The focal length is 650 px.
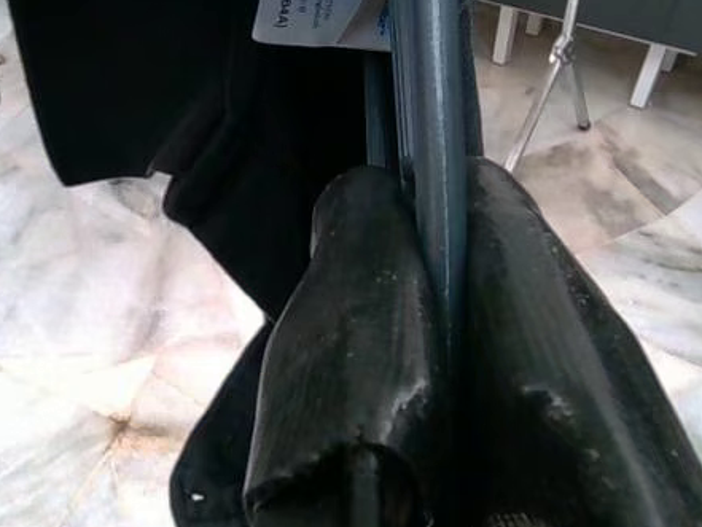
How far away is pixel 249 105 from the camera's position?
5.82 inches

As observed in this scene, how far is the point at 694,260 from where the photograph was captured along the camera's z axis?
127.1 cm

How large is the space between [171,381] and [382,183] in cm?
102.8

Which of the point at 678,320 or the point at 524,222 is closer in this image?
the point at 524,222

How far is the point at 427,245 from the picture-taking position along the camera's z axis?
0.07m

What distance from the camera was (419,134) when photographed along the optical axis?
0.237 ft

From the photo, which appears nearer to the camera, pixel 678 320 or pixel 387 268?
pixel 387 268

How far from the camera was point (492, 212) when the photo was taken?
0.239 feet

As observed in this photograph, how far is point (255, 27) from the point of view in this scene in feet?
0.41

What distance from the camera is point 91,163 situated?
0.557ft

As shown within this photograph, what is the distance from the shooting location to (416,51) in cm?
7.4

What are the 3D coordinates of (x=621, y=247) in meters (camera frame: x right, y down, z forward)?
(0.531, -0.033, 1.293)

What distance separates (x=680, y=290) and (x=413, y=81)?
1.29m

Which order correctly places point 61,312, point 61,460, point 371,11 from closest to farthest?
point 371,11
point 61,460
point 61,312

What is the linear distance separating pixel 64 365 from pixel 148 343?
0.14 metres

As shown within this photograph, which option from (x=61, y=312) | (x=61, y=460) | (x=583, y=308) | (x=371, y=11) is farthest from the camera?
(x=61, y=312)

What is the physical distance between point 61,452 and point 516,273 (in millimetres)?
1032

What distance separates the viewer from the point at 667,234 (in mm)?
1322

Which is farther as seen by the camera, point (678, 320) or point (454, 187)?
point (678, 320)

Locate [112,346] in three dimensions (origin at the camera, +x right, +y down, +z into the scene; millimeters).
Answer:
(-407, 141, 1091)

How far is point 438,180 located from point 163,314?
3.707ft

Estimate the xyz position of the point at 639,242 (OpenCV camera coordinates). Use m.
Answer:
(0.569, -0.042, 1.301)

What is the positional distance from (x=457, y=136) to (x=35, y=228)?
1.39 metres
